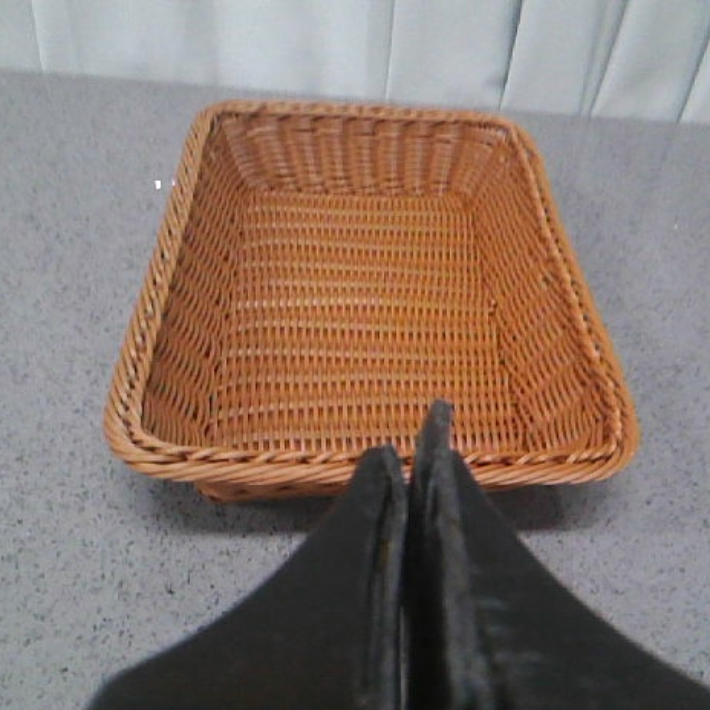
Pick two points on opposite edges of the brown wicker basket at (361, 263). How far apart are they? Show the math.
True size ≈ 24.4 cm
Edge pixels: (136, 304), (584, 285)
Apparent size = √((584 - 136)² + (304 - 285)²) = 448 px
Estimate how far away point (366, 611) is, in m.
0.07
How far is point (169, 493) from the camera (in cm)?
37.7
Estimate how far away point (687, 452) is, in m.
0.44
